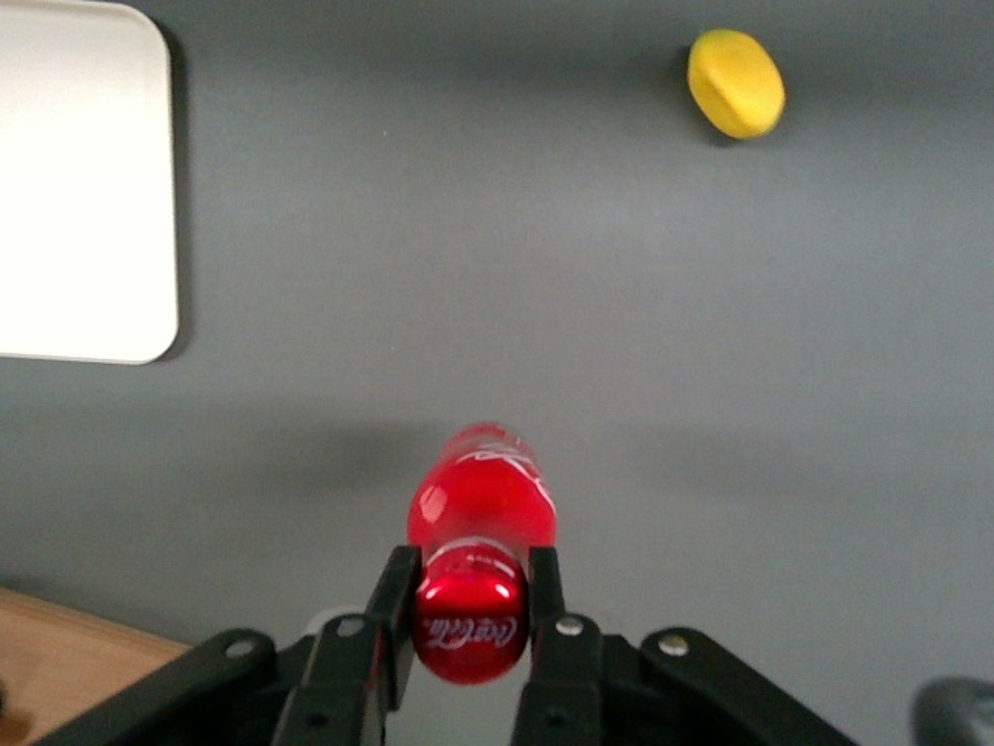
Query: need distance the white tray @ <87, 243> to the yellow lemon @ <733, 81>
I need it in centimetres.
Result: My estimate is 51.5 centimeters.
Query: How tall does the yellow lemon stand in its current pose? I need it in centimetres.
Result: I'd say 5.0 centimeters.
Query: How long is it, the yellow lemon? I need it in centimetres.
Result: close to 8.6 centimeters
